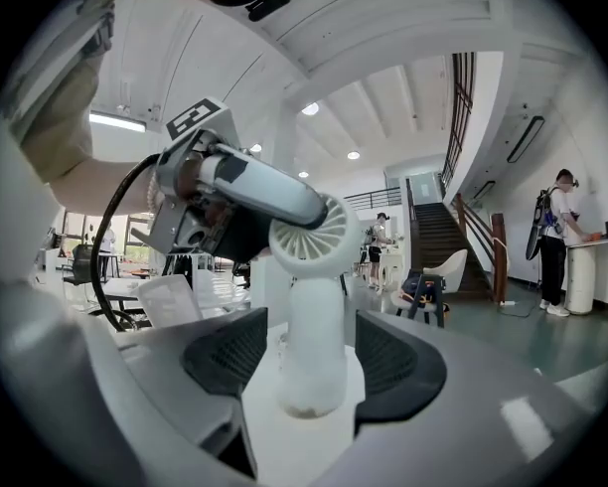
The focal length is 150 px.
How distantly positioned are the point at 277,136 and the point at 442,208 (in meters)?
5.549

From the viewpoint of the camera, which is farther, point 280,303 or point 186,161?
point 280,303

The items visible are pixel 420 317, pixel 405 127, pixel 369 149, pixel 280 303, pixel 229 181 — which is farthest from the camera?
pixel 369 149

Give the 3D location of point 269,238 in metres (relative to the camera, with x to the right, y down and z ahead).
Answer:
(-0.028, -0.004, 0.122)

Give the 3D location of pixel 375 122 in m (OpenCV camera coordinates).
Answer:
(2.813, -4.828, 4.573)

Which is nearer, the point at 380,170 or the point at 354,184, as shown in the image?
the point at 380,170

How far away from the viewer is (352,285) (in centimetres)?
332.0

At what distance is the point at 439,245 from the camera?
2.681m

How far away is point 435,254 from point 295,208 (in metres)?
3.758

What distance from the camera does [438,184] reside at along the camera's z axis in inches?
174.79

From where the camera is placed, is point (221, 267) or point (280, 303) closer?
point (280, 303)

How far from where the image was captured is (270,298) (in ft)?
3.625

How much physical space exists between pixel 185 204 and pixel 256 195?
8.2 centimetres

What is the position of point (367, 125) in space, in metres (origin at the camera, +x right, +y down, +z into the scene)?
(2.558, -4.827, 4.820)

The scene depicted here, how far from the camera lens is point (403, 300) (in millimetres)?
798

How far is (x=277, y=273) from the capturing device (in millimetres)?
1166

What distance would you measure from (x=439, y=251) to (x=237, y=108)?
445.4 centimetres

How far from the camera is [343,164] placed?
689.7cm

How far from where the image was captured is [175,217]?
0.400ft

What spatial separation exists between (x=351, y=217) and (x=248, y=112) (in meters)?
2.379

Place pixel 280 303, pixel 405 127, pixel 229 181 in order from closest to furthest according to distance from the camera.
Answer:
pixel 229 181
pixel 280 303
pixel 405 127

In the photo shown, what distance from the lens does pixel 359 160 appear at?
6367 millimetres

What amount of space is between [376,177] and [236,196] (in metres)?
7.379
